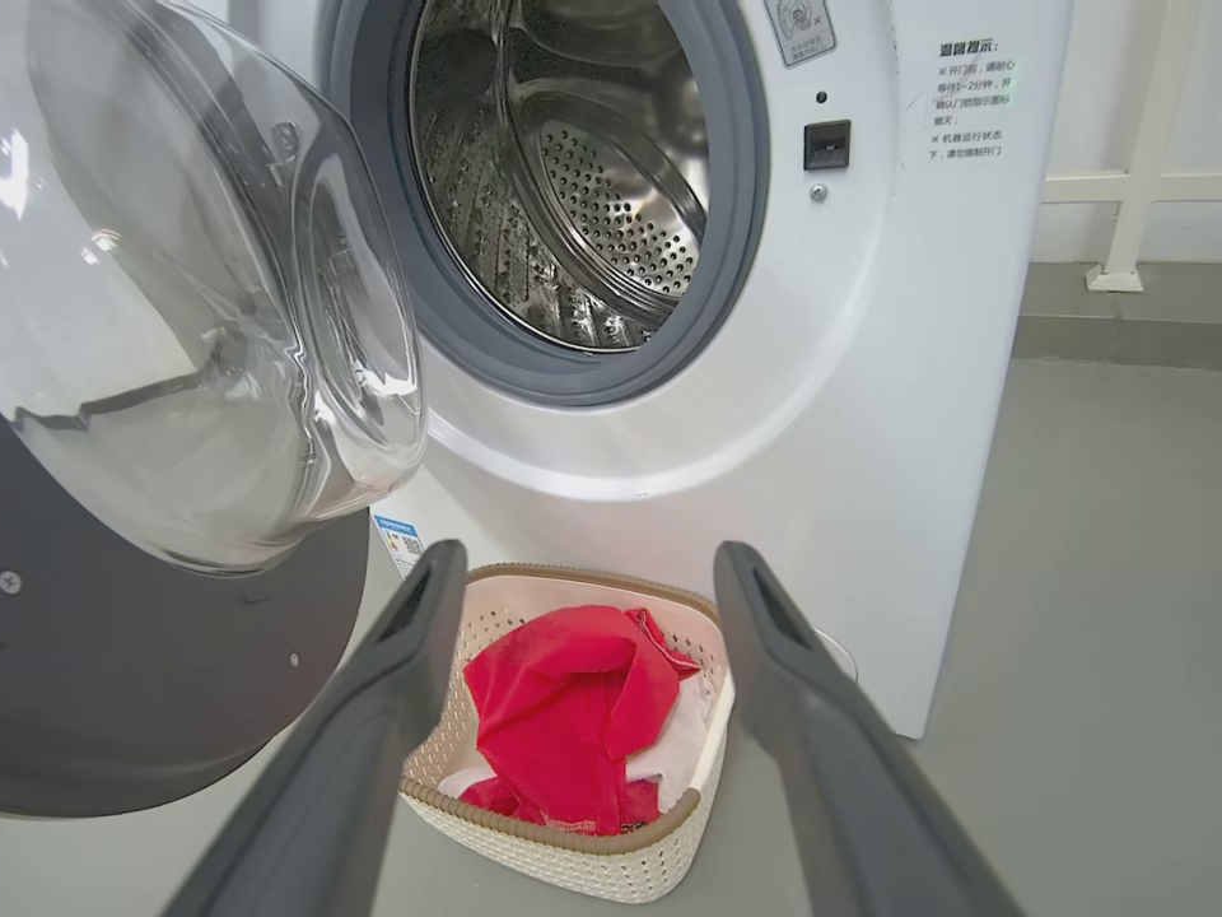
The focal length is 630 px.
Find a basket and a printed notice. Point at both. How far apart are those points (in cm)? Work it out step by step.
Basket: pixel (624, 867), depth ≈ 41.4 cm
Printed notice: pixel (974, 87), depth ≈ 25.9 cm
Difference in the image plane ≈ 43.8 cm
Depth difference = 41.4 − 25.9 = 15.5 cm
Straight-line distance = √(difference in the image plane² + depth difference²) = √(43.8² + 15.5²) = 46.5 cm
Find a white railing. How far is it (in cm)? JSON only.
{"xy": [1138, 186], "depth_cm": 90.7}
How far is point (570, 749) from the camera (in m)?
0.501
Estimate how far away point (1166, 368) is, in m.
0.911
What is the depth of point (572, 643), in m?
0.514
